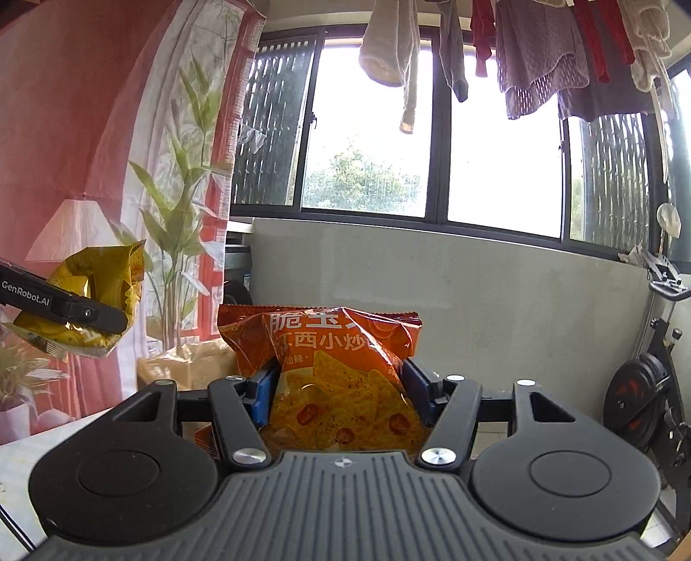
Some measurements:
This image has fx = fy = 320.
Question: Using depth, how far is the spot at pixel (x=412, y=76) from the spot at pixel (x=295, y=138) in metres? Answer in a sentence.
Answer: The segment joining the spot at pixel (x=412, y=76) and the spot at pixel (x=295, y=138) has a length of 0.91 m.

Question: If I'm looking through this camera, how far away is the spot at pixel (x=295, y=138) in metres? Answer in a sentence.
Answer: From the lens, the spot at pixel (x=295, y=138) is about 1.73 m away.

Question: Checking: how far is the spot at pixel (x=506, y=247) from my camera right now in metres? Answer in a sentence.
Answer: The picture puts the spot at pixel (x=506, y=247) at a depth of 1.39 m.

Question: quick q: the spot at pixel (x=412, y=76) farther from cam than the spot at pixel (x=117, y=127)?
Answer: Yes.

Question: How much more depth does the spot at pixel (x=364, y=170) have than the spot at pixel (x=513, y=285) in metres? Answer in a sentence.
Answer: The range offset of the spot at pixel (x=364, y=170) beyond the spot at pixel (x=513, y=285) is 0.23 m.

Question: Estimate the real-world distance between the spot at pixel (x=117, y=127) and the spot at pixel (x=404, y=262). Report lengths in metres. Answer in a sentence.
Answer: The straight-line distance between the spot at pixel (x=117, y=127) and the spot at pixel (x=404, y=262) is 1.28 m.

